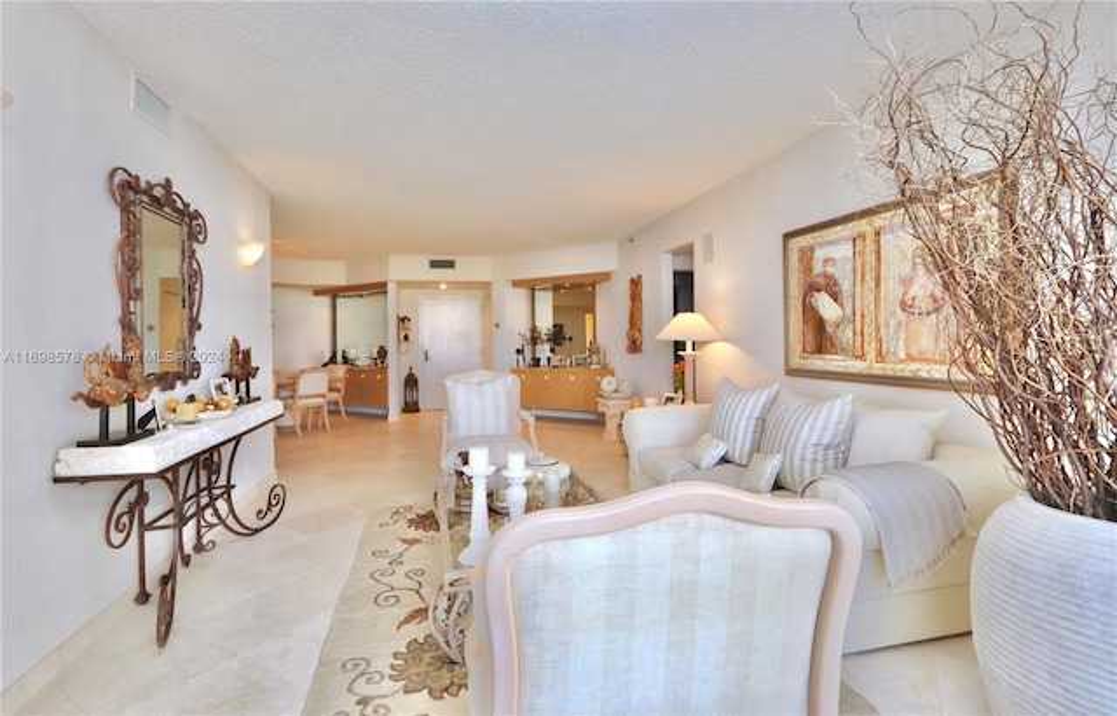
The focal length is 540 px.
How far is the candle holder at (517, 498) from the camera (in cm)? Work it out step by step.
Endpoints: (506, 470), (513, 521)
Actual size: about 20.3 cm
Size in the image = sqrt((513 - 506)^2 + (521 - 470)^2) = 51 px
Distance from the camera = focal length * actual size / size in the image = 540 * 20.3 / 51 = 214.9 cm
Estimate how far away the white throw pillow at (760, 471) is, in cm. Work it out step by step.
Endpoints: (769, 453), (753, 492)
Actual size: about 20.2 cm
Size in the image = sqrt((769 - 753)^2 + (492 - 453)^2) = 42 px
Distance from the camera = focal length * actual size / size in the image = 540 * 20.2 / 42 = 259.7 cm
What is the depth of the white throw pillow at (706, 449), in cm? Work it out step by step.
Endpoints: (720, 438), (694, 467)
Actual size: about 21.3 cm
Size in the image = sqrt((720 - 694)^2 + (467 - 438)^2) = 39 px
Distance from the camera = focal length * actual size / size in the image = 540 * 21.3 / 39 = 294.9 cm
